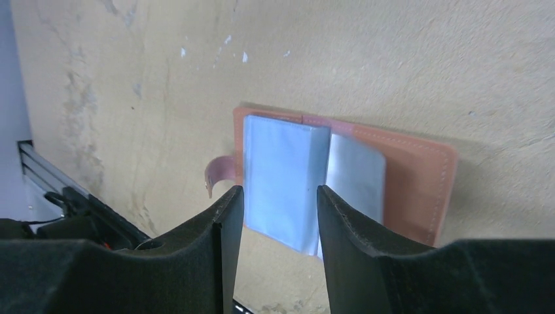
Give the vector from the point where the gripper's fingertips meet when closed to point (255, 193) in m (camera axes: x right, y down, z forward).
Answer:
(-0.020, 0.010, 0.074)

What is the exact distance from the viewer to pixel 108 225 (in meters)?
0.386

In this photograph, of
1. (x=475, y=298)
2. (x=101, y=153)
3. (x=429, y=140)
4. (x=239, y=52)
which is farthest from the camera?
(x=101, y=153)

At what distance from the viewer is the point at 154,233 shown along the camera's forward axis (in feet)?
1.133

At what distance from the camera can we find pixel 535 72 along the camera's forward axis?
0.417ft

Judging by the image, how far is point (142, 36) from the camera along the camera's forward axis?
0.903 feet

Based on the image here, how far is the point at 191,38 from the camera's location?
0.240 meters

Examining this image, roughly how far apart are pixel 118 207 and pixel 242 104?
27.1cm

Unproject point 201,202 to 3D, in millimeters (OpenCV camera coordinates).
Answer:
(-80, 40, 280)

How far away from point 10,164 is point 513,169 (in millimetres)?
755

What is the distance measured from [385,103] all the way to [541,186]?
85 millimetres

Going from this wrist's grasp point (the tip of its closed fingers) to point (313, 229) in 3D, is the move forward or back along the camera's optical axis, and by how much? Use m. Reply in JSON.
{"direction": "forward", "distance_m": 0.052}

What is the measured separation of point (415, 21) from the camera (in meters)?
0.148

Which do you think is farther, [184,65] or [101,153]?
[101,153]

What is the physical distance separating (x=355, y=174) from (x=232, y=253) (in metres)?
0.095

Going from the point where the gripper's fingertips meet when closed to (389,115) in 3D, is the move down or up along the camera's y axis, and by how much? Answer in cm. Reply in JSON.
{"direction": "up", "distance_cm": 4.2}

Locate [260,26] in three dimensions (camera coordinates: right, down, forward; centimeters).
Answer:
(-1.6, -9.6, 20.0)

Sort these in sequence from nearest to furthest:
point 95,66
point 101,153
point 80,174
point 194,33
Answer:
point 194,33 → point 95,66 → point 101,153 → point 80,174

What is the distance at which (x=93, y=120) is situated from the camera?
1.207ft

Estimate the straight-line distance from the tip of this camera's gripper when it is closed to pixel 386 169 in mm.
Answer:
68

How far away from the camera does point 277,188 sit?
0.691 ft

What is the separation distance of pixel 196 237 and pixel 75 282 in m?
0.048

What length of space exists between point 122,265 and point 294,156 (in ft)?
0.519

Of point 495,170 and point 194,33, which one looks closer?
point 495,170

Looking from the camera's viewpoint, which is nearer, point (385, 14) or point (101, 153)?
point (385, 14)

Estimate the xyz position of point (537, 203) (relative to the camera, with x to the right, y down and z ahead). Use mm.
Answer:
(124, 20, 137)

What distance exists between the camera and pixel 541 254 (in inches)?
1.30
